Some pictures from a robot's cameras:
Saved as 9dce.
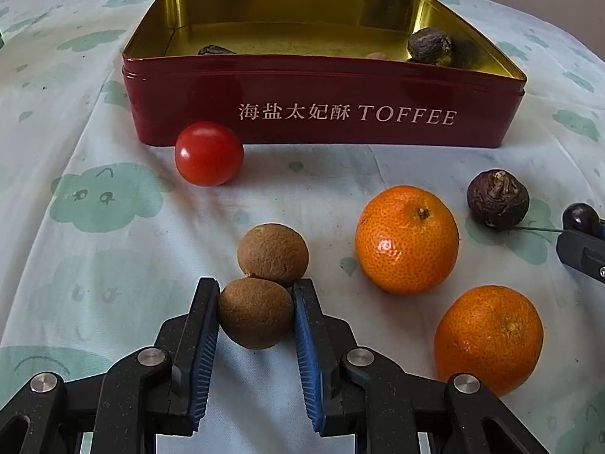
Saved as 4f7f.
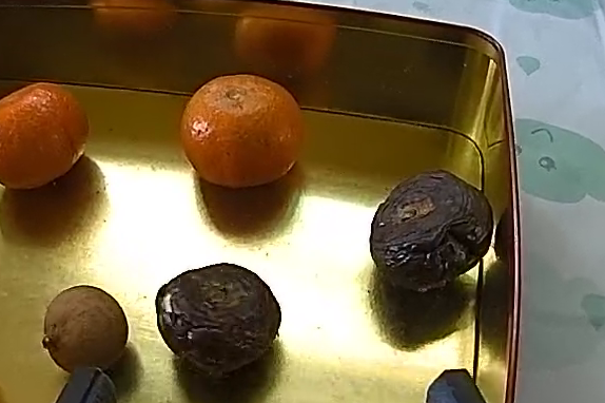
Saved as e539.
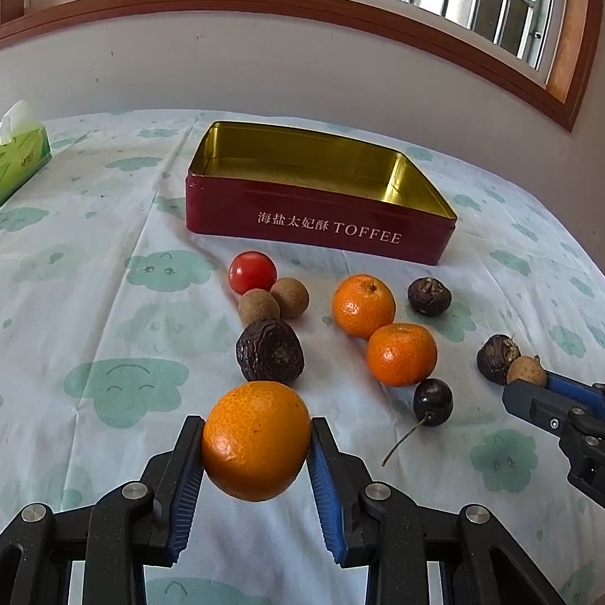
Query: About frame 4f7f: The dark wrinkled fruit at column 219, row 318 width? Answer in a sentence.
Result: Width-wise, the dark wrinkled fruit at column 219, row 318 comes in at 3.2 cm.
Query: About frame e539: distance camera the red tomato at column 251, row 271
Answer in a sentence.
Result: Seen from the camera, the red tomato at column 251, row 271 lies at a depth of 21.1 cm.
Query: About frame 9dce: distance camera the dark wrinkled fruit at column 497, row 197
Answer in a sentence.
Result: The camera is separated from the dark wrinkled fruit at column 497, row 197 by 14.3 cm.
